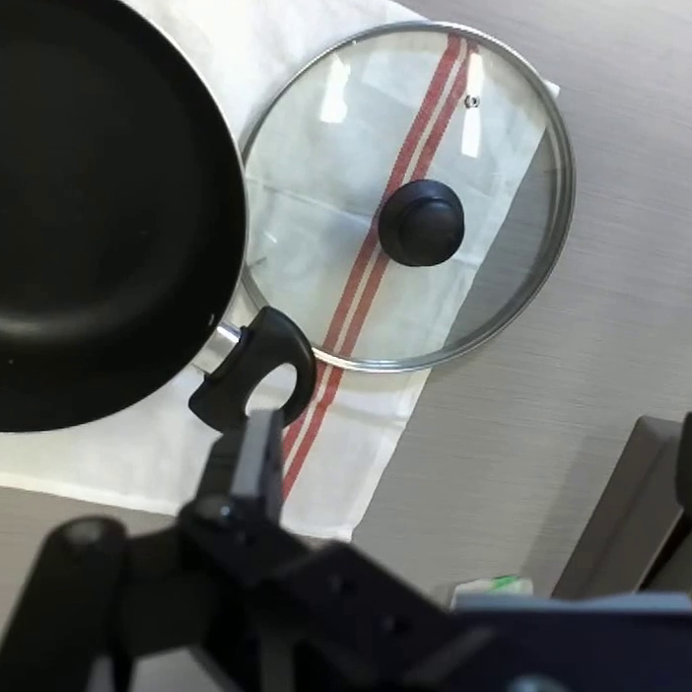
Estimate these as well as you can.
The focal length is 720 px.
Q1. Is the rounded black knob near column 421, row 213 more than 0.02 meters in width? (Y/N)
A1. Y.

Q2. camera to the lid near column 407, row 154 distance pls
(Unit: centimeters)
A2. 49

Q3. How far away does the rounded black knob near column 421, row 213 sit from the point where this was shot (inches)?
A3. 18

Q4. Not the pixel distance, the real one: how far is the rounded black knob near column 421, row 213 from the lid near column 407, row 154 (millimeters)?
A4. 56

